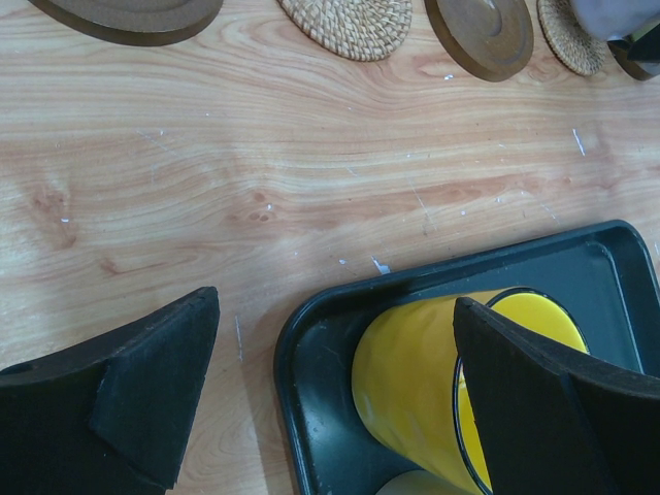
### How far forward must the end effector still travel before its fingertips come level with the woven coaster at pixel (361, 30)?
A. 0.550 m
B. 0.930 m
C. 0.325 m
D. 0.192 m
D

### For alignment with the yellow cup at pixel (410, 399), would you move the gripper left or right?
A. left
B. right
B

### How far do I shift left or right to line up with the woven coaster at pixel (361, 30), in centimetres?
Right 1.3 cm

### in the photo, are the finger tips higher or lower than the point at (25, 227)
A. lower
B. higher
A

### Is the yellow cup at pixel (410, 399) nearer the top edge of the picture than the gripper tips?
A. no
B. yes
A

